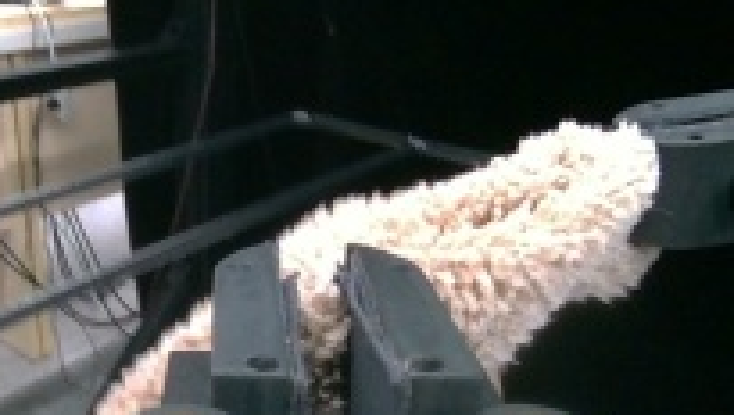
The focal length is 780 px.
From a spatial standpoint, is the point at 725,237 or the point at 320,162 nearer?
the point at 725,237

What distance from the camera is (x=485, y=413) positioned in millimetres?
74

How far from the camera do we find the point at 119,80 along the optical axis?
1.20 meters

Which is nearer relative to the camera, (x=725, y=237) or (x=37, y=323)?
(x=725, y=237)

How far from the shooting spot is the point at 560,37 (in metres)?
1.16

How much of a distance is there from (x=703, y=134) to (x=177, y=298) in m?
1.35

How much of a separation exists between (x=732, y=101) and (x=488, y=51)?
1.07 meters

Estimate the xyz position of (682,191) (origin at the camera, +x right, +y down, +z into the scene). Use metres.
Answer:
(0.060, -0.003, 0.164)

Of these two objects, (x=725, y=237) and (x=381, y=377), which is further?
(x=725, y=237)

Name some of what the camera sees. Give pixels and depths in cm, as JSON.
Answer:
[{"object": "towel", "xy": [477, 245], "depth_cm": 13.9}]

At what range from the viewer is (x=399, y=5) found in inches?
50.58

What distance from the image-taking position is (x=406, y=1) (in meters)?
1.27

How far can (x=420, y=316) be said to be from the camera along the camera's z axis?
0.09 meters

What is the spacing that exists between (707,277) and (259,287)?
1.16m

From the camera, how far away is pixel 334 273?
0.11m

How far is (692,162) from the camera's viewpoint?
162 mm

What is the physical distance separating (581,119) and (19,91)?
795 millimetres

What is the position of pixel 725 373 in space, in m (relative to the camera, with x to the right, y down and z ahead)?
(0.499, 0.239, 1.183)
